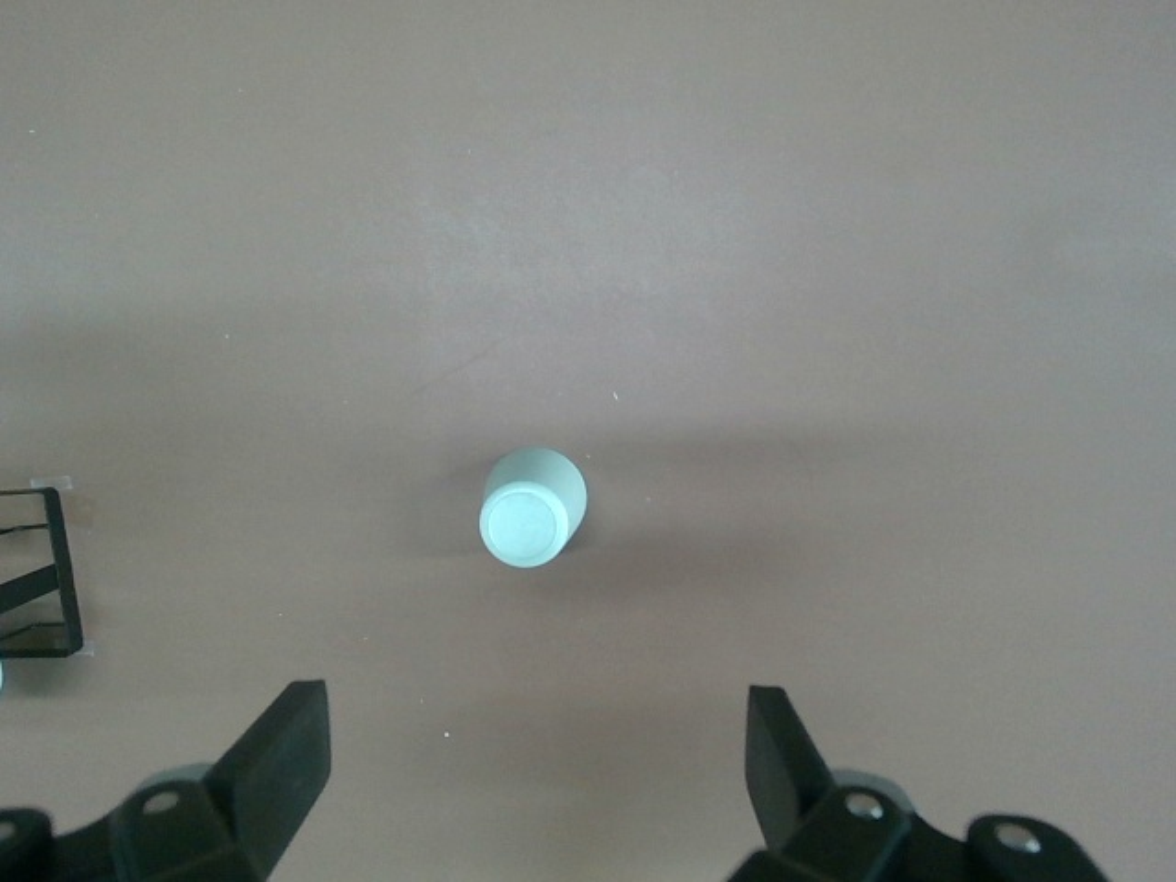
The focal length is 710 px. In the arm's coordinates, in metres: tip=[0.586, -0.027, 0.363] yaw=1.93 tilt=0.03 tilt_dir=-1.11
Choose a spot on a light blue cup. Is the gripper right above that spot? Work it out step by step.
Light blue cup: pixel (537, 491)
Spot straight below the gripper: (586, 466)
Error right in the picture ≈ -0.028 m
Error up in the picture ≈ -0.002 m
Picture right, in the arm's axes = (cos(yaw), sin(yaw)) = (cos(1.93), sin(1.93)) = (-0.352, 0.936)
Picture up, in the arm's axes = (-sin(yaw), cos(yaw)) = (-0.936, -0.352)
Move = error right × picture right + error up × picture up = -0.028 × (-0.352, 0.936) + (-0.002) × (-0.936, -0.352) = (0.012, -0.026) m
New position = tip + move = (0.586, -0.027) + (0.012, -0.026) = (0.598, -0.053) m
Distance to move = √(0.012² + (-0.026)²) = 0.029 m
Lined up (within 0.02 m)? 0.029 ≥ 0.02, so no
